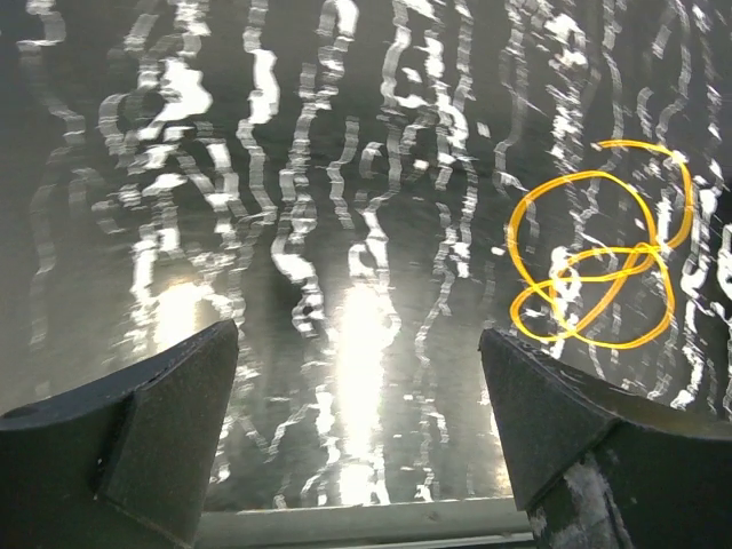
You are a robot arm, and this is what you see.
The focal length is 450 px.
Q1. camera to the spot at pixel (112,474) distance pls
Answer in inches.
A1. about 2.9 in

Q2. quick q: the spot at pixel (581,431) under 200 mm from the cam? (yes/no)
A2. yes

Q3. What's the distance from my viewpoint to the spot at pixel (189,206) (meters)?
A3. about 0.303 m

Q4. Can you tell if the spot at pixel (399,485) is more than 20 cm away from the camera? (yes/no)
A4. yes

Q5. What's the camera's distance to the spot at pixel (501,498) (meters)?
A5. about 0.112 m

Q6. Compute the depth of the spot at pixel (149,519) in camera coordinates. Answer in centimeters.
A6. about 8.7 cm

